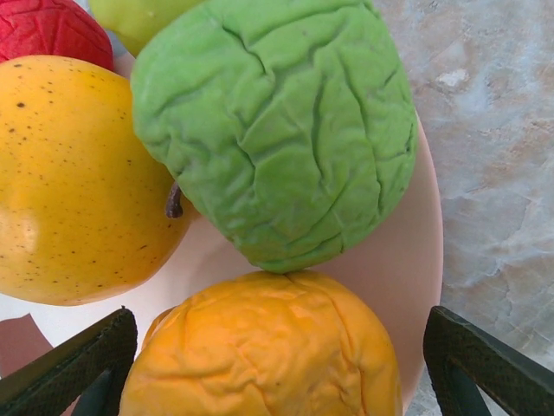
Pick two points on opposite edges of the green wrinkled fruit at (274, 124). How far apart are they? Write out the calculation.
True size ≈ 5.2 cm
Edge pixels: (186, 195), (389, 34)
Size in the image = √((389 − 186)² + (195 − 34)²) = 259 px
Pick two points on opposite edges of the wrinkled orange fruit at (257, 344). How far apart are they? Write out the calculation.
True size ≈ 5.7 cm
Edge pixels: (144, 344), (391, 344)
Size in the image = 391 − 144 = 247 px
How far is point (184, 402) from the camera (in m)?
0.06
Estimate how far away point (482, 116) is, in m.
0.11
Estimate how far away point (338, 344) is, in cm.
7.0
